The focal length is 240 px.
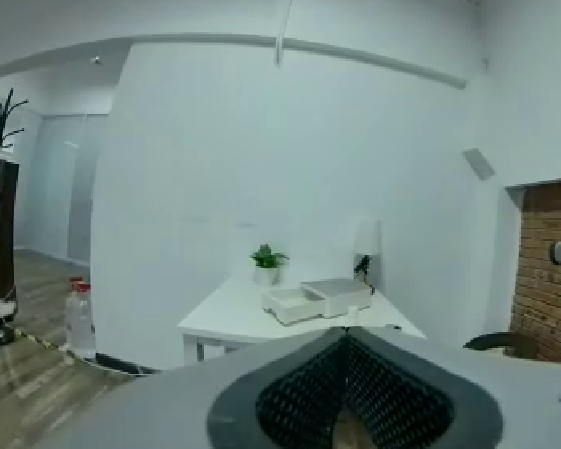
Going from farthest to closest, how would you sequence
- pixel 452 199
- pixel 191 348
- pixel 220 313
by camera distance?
pixel 452 199, pixel 220 313, pixel 191 348

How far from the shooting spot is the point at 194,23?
1.283 m

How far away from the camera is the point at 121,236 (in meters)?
1.421

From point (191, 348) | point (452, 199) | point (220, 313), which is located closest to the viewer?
point (191, 348)

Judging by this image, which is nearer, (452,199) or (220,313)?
(220,313)

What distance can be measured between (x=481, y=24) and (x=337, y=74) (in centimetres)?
133.3

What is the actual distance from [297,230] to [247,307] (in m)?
0.523

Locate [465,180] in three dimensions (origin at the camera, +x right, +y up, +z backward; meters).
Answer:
(1.162, 0.276, -1.230)

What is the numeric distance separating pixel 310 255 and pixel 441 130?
1.140 metres

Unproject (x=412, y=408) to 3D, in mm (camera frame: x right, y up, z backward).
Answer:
(38, -59, -59)

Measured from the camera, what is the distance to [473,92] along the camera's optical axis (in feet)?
3.779

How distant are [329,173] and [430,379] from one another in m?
1.308

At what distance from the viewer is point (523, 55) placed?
2.541ft

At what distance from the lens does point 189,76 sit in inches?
53.38

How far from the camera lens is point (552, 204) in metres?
0.800

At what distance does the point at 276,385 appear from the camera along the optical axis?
70mm

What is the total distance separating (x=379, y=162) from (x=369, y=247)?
0.509 meters

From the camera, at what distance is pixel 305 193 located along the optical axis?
1317mm

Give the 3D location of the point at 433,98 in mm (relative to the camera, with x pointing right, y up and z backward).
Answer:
(953, 822, -1229)

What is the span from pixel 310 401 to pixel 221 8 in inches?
75.64

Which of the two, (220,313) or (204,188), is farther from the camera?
(204,188)

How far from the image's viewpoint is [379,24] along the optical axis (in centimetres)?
118.6
